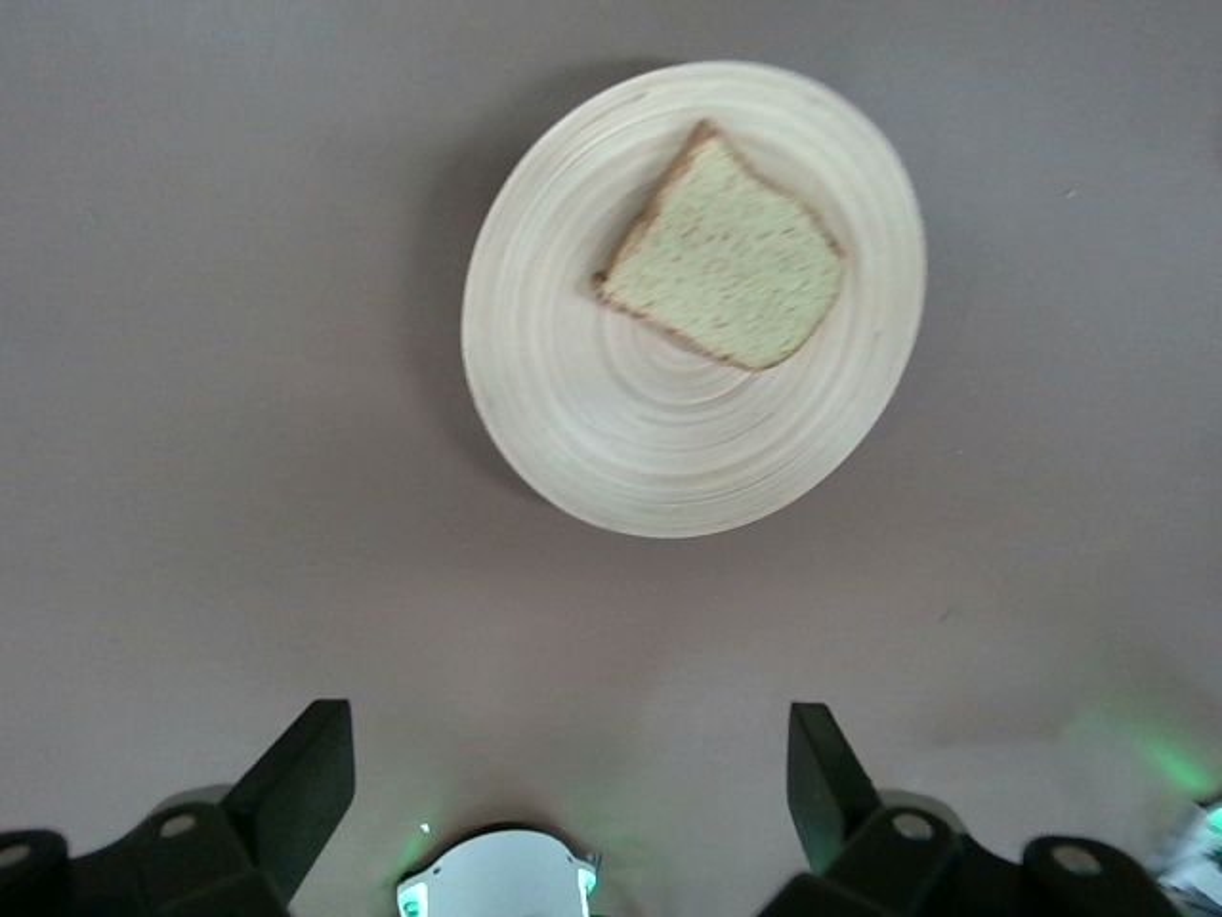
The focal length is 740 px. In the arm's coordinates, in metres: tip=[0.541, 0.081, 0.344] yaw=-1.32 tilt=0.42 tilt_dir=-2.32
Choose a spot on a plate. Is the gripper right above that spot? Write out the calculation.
Plate: pixel (573, 362)
Going straight down, the gripper lands at: (475, 360)
Gap right in the image ≈ 0.064 m
Gap up in the image ≈ -0.014 m
Image right, in the arm's axes = (cos(yaw), sin(yaw)) = (cos(-1.32), sin(-1.32)) = (0.248, -0.969)
Image up, in the arm's axes = (-sin(yaw), cos(yaw)) = (0.969, 0.248)
Move = gap right × image right + gap up × image up = 0.064 × (0.248, -0.969) + (-0.014) × (0.969, 0.248) = (0.002, -0.065) m
New position = tip + move = (0.541, 0.081) + (0.002, -0.065) = (0.543, 0.016) m
Length of the move = √(0.002² + (-0.065)²) = 0.065 m
Lined up (within 0.02 m)? 0.065 ≥ 0.02, so no
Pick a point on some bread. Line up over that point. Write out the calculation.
Bread: pixel (724, 260)
Going straight down, the gripper lands at: (475, 360)
Gap right in the image ≈ 0.158 m
Gap up in the image ≈ 0.047 m
Image right, in the arm's axes = (cos(yaw), sin(yaw)) = (cos(-1.32), sin(-1.32)) = (0.248, -0.969)
Image up, in the arm's axes = (-sin(yaw), cos(yaw)) = (0.969, 0.248)
Move = gap right × image right + gap up × image up = 0.158 × (0.248, -0.969) + 0.047 × (0.969, 0.248) = (0.085, -0.141) m
New position = tip + move = (0.541, 0.081) + (0.085, -0.141) = (0.626, -0.060) m
Length of the move = √(0.085² + (-0.141)²) = 0.165 m
Already lined up (within 0.02 m)? 0.165 ≥ 0.02, so no
